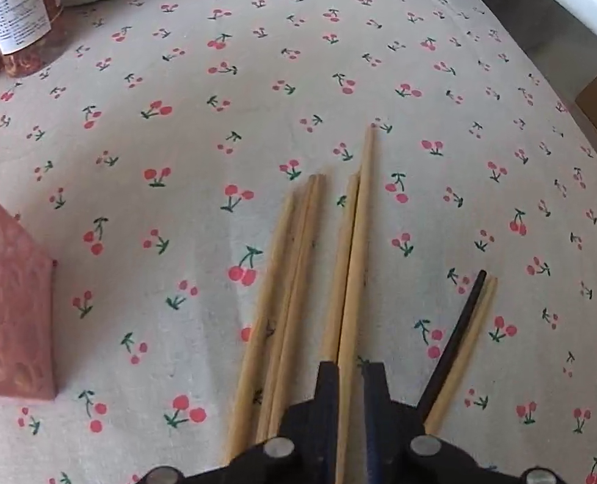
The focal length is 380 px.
Q1. What distance separates the wooden chopsticks at (300, 275) from the camera, in mm? No need to be exact. Leave out the unit. If it isn't there, say "n/a".
A1. 156

Q2. Measure the straight-line distance from the spot at (580, 63) to the spot at (206, 102). Use mm. No need to be exact. Leave out the unit.
A2. 1112

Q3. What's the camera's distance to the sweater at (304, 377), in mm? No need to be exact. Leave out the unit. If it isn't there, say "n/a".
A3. n/a

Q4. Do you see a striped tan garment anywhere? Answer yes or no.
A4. no

Q5. Quick one: the spot at (79, 291) nearer the lens than the spot at (192, 173)? Answer yes or no.
A5. yes

